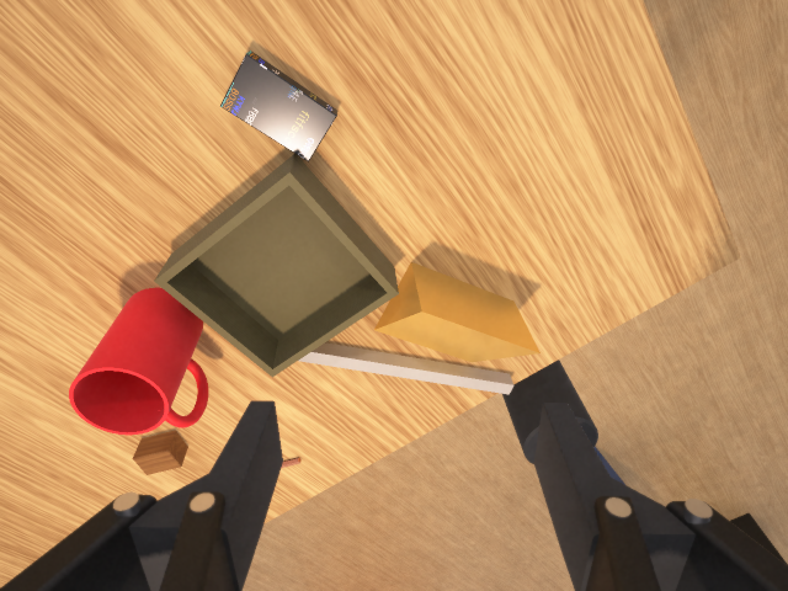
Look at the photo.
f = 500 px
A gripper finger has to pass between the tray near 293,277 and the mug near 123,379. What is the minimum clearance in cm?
2.4

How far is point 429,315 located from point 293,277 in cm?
13.7

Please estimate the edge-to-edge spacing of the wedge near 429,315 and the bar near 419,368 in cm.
0.7

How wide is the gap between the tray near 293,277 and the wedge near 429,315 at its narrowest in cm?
1.2

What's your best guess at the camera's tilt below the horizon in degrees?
57

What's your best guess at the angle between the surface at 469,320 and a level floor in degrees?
89

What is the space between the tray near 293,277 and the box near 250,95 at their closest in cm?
0.5

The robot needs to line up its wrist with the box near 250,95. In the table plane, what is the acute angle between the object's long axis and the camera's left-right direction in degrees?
35

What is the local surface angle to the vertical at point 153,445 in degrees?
0

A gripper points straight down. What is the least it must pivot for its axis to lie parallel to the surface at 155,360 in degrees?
0

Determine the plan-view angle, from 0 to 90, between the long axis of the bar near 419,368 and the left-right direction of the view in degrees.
16

